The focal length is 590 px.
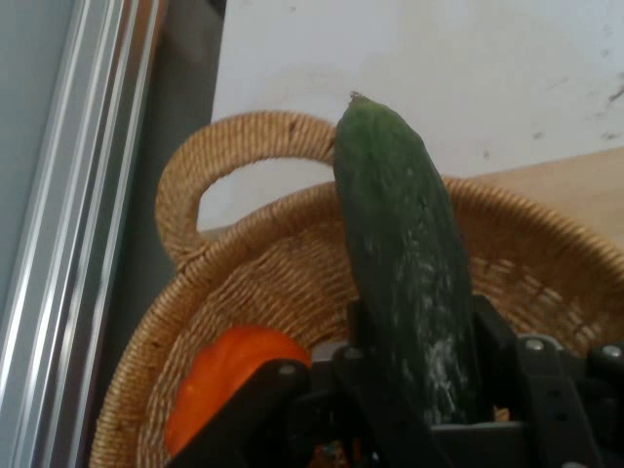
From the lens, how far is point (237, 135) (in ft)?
0.805

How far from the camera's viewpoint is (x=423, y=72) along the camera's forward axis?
37.0 cm

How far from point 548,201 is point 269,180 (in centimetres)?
17.0

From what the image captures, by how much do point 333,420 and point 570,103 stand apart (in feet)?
0.878

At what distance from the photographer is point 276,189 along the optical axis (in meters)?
0.382

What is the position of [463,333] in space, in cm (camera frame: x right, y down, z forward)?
(3.8, 2.6, 15.0)

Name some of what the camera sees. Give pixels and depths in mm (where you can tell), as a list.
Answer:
- red-orange vegetable (235, 381)
- cucumber (400, 245): 155 mm

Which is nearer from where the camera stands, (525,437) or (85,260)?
(525,437)

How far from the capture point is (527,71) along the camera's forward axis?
0.346 meters

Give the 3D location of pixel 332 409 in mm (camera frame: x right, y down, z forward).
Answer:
(5, 40, 133)

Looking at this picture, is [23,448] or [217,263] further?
[23,448]

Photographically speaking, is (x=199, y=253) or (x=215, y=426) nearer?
(x=215, y=426)

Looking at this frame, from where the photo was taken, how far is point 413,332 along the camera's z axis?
0.482 feet

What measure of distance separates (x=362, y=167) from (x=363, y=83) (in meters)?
0.231

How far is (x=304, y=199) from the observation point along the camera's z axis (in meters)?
0.276

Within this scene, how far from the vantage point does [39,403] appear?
0.410m

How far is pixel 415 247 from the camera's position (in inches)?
6.09

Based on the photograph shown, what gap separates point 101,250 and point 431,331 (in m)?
0.393
